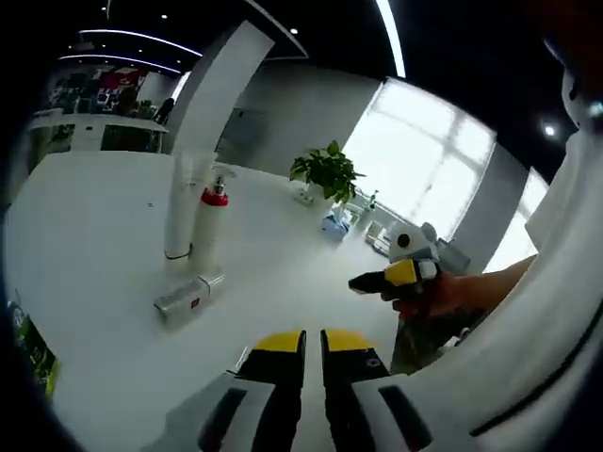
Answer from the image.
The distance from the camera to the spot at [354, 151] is 2.34 m.
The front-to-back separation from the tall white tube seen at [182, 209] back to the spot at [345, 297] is 0.22 m.
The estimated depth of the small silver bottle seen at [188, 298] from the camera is 0.21 m.
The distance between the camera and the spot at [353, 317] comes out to 0.38 m.
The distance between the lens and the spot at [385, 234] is 1.49 m.
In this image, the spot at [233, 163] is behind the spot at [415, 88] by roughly 1.22 m.
